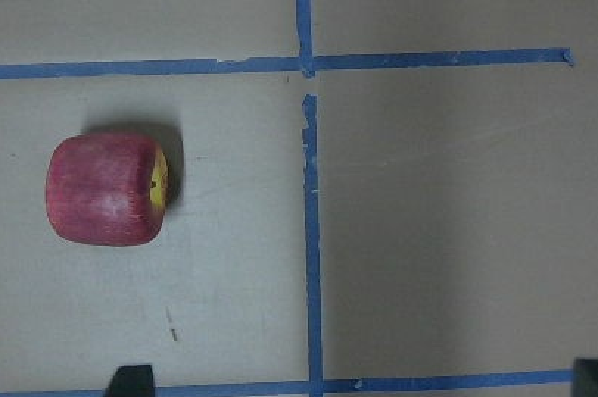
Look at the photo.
Query: What's the minimum gripper opening that fits around the red apple (centimetres)? Answer in a sentence.
Result: My estimate is 7.7 cm.
Query: depth from camera for the red apple
(Unit: centimetres) Answer in a sentence.
Result: It's roughly 42.7 cm from the lens.
